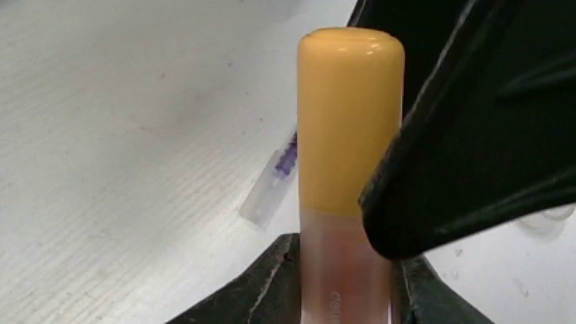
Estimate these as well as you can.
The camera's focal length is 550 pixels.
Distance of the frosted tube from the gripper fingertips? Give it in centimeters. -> Roughly 2cm.
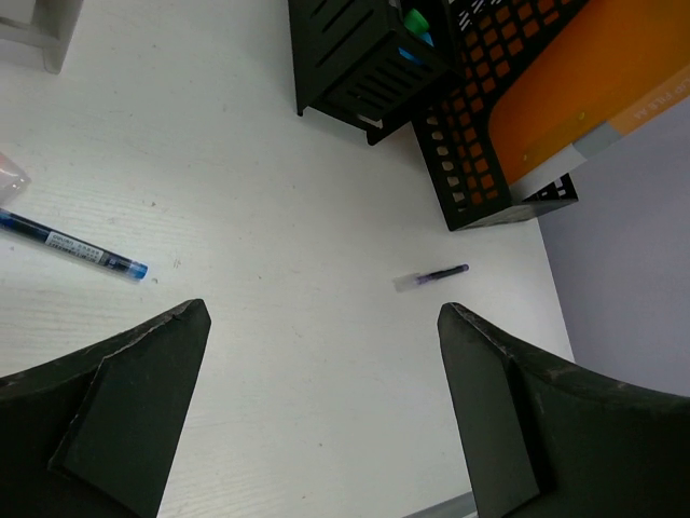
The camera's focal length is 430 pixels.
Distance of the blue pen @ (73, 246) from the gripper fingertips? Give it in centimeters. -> Roughly 18cm.
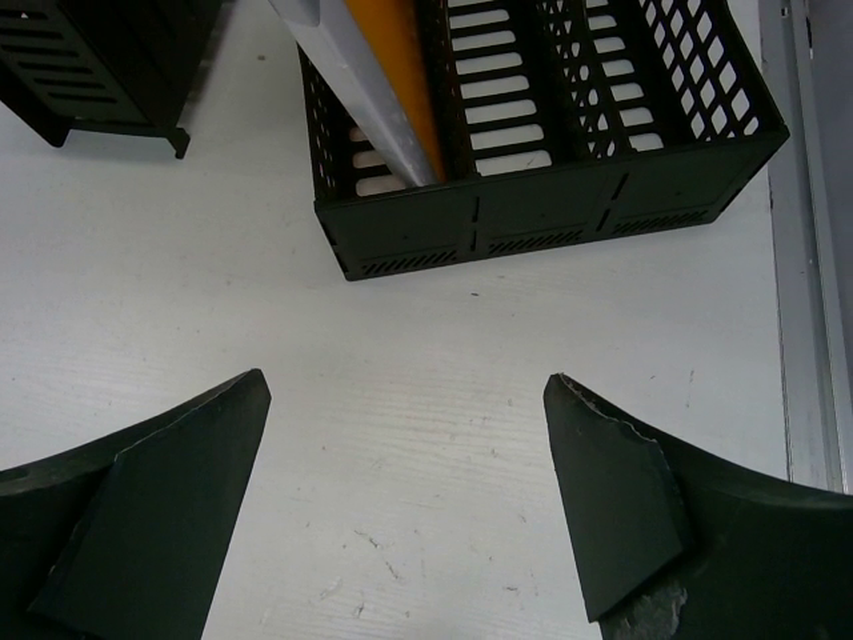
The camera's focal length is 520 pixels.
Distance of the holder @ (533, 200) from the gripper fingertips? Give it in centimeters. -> Roughly 18cm.
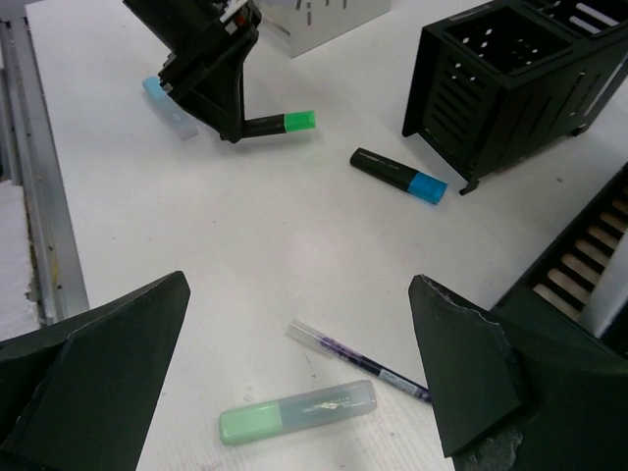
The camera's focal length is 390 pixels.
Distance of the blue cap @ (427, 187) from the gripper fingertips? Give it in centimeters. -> Roughly 28cm.
